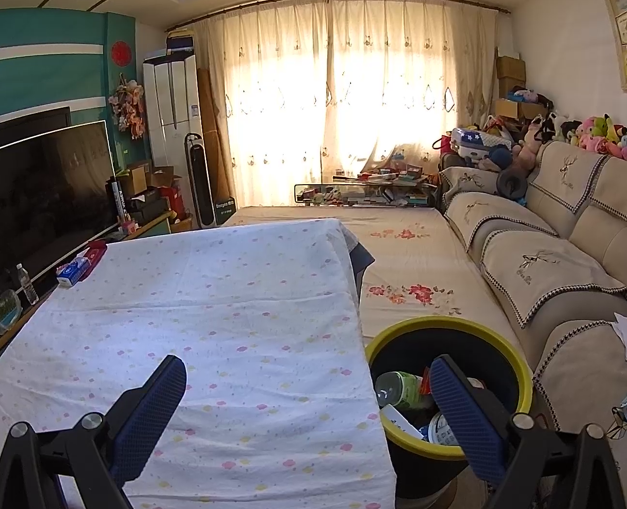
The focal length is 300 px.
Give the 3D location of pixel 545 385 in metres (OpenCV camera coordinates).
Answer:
(0.691, 0.367, 0.614)

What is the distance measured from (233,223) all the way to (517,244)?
204.6 centimetres

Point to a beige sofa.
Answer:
(601, 269)

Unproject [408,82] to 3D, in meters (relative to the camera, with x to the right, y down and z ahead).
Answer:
(0.883, -1.614, 2.347)

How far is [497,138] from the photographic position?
1895mm

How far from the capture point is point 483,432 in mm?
63

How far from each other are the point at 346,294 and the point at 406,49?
279.0cm

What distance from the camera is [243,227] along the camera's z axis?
1.964ft

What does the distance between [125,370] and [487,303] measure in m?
1.344

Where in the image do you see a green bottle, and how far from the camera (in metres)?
[400,388], 0.348 metres

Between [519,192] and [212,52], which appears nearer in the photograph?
[519,192]

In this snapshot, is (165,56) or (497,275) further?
(165,56)

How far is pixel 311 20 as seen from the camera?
2.199 metres

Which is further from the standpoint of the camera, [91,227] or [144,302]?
[91,227]

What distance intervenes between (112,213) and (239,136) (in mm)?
1488

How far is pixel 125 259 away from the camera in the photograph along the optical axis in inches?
21.56

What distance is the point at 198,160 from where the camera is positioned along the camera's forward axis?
7.824ft

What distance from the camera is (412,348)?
411 mm

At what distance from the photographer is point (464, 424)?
7.3cm
